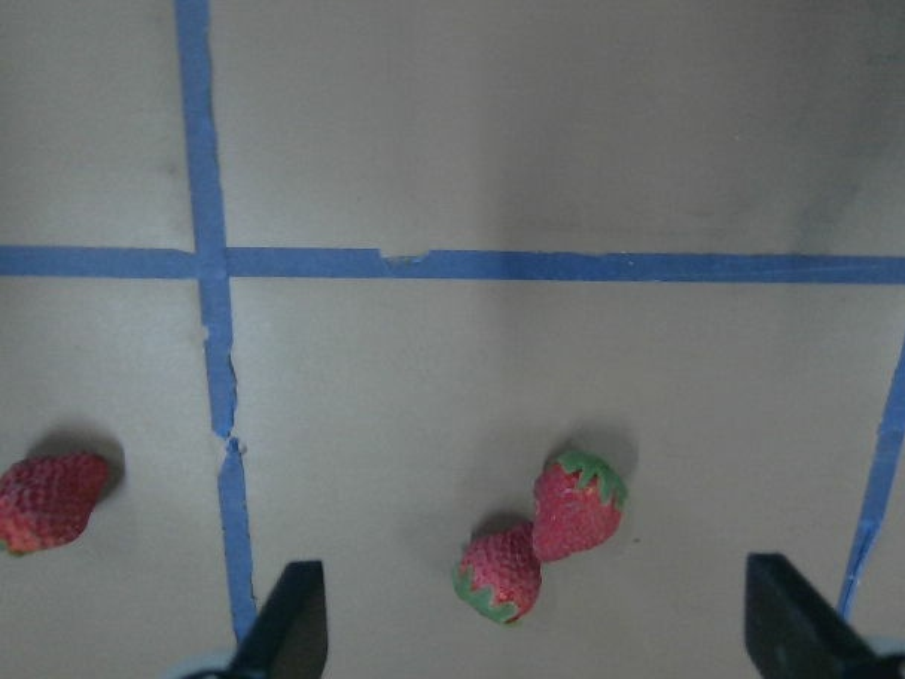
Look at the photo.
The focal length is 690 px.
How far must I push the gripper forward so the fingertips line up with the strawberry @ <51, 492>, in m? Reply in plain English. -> 0.061 m ahead.
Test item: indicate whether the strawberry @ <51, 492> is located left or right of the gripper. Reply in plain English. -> Confirmed: left.
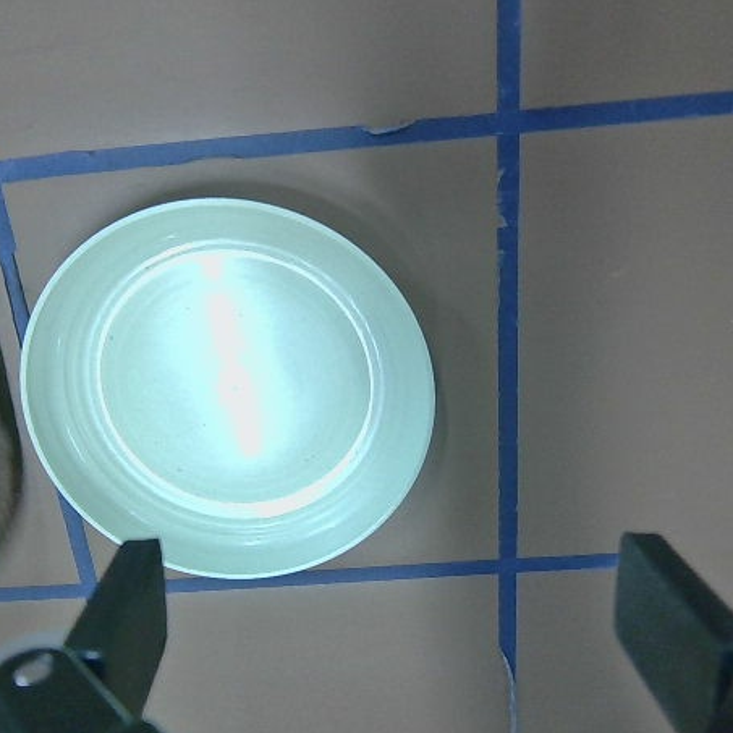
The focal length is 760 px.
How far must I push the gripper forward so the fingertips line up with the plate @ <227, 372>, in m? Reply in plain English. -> 0.218 m ahead.
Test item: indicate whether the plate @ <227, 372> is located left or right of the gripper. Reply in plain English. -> Confirmed: left.
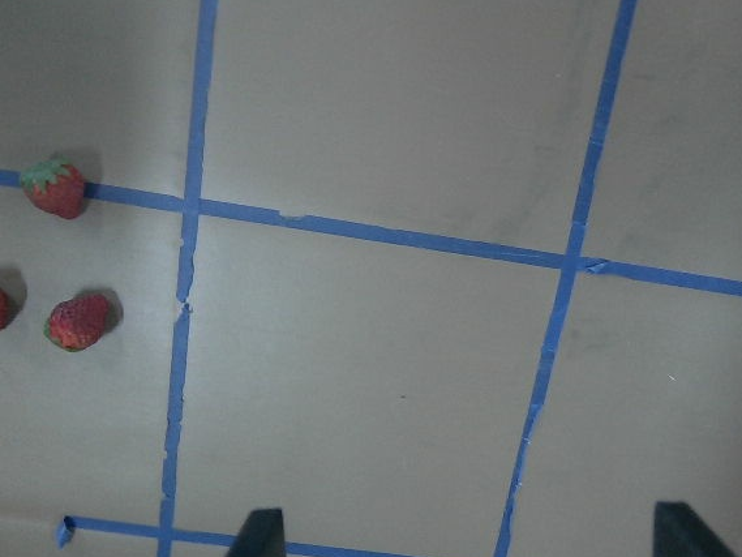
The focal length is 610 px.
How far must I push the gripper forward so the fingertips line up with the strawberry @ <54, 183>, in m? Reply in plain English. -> 0.192 m ahead.
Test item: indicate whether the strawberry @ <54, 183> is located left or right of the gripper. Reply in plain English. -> Confirmed: left.
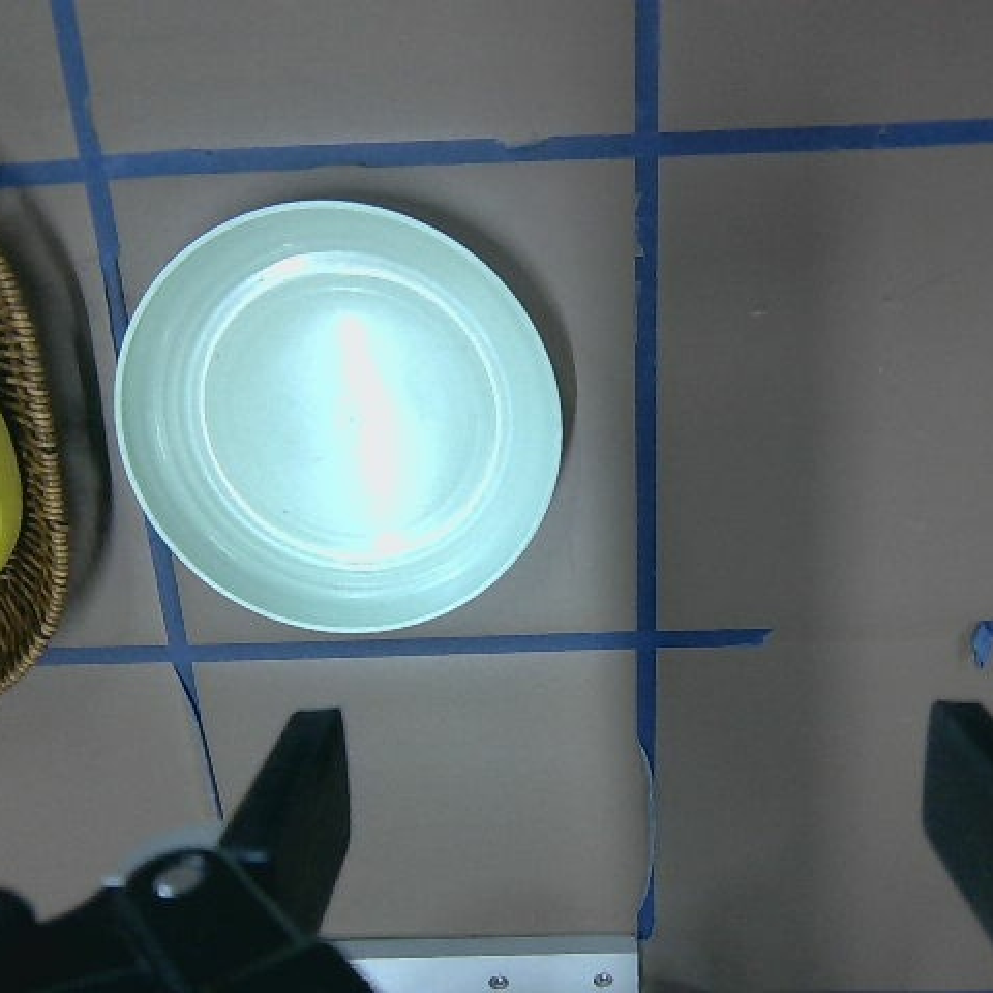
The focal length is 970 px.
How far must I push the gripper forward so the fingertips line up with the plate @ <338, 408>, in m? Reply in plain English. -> 0.292 m ahead.
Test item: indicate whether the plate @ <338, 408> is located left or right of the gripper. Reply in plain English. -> Confirmed: left.
